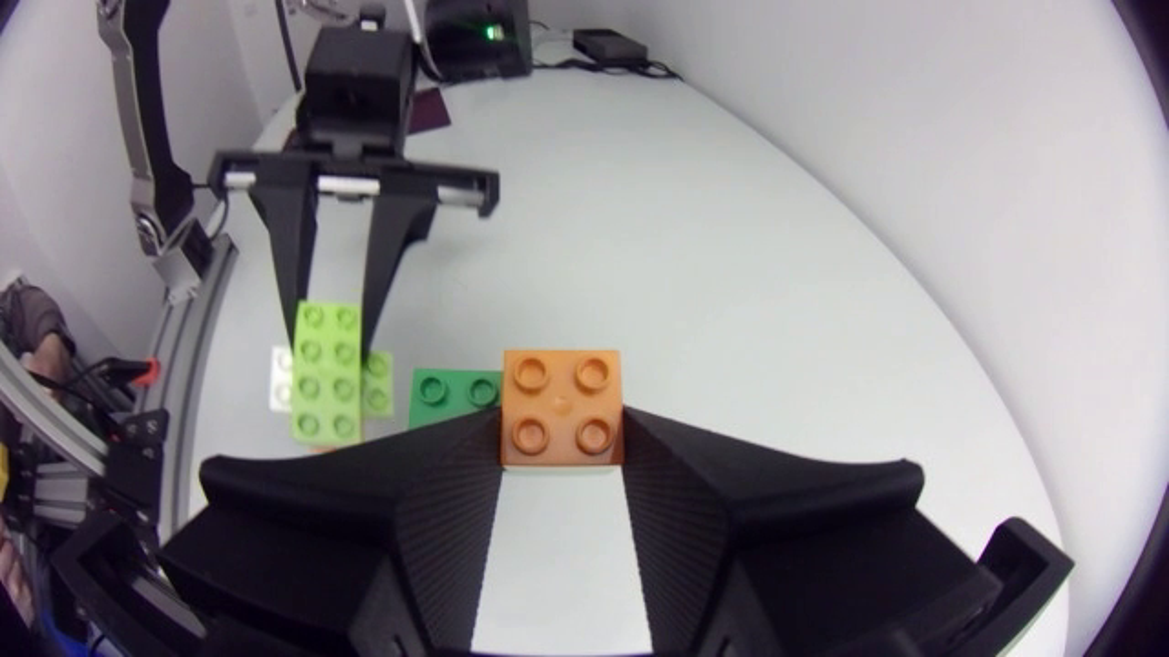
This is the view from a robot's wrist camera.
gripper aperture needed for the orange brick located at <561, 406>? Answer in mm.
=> ~32 millimeters
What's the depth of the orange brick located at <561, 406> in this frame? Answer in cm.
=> ~10.9 centimeters
